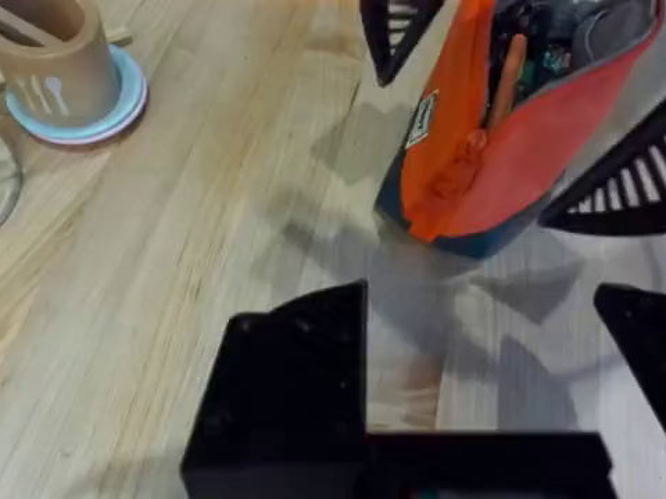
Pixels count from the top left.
Determine the additional camera distance of pixel (373,164) over pixel (518,135). (Unit: inches) Tell me briefly. Answer: Roughly 3.6 inches farther from the camera.
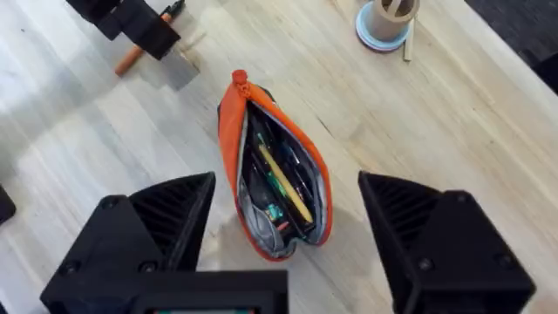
Determine the additional camera distance of pixel (302,16) over pixel (202,260). (Unit: inches) Tell me briefly. Answer: Roughly 3.1 inches farther from the camera.
